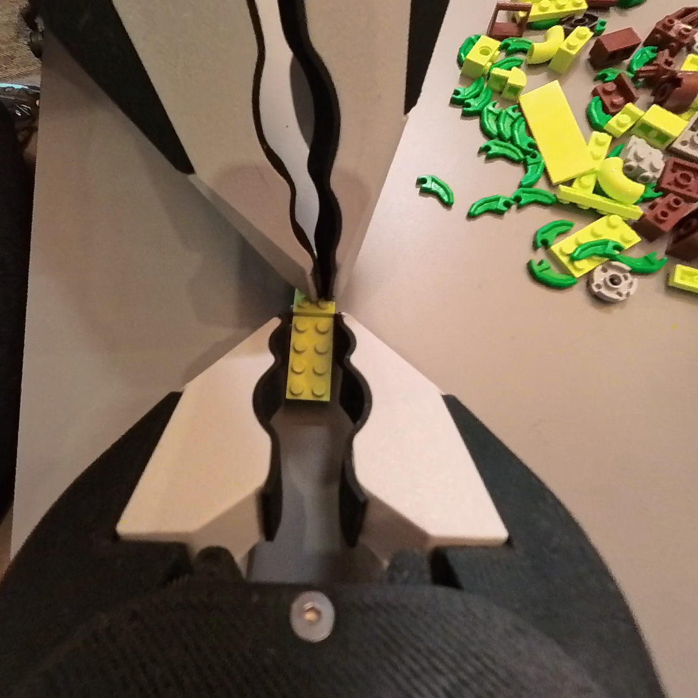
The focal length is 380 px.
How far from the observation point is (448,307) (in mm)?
160

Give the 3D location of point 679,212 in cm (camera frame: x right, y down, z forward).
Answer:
(12.9, -5.4, 16.7)

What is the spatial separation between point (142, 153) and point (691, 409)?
25.3 centimetres

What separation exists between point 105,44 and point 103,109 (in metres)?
0.145

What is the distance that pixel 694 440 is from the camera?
0.491 feet

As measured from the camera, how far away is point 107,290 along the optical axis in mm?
155

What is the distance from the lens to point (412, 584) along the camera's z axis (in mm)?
57

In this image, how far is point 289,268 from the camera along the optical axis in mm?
127

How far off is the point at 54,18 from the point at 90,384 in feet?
0.392

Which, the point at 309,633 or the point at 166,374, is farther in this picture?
the point at 166,374

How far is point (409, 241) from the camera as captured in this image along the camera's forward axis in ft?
0.551

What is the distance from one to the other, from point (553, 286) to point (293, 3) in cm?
13.3

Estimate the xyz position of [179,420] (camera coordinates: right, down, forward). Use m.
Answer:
(-0.038, 0.016, 0.082)

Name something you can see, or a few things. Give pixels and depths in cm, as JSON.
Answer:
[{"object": "lime plate", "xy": [309, 360], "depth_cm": 14.1}]

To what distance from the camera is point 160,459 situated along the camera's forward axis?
73 mm

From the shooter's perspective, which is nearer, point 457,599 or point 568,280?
point 457,599

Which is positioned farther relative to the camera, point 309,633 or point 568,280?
point 568,280

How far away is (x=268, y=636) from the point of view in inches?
1.84
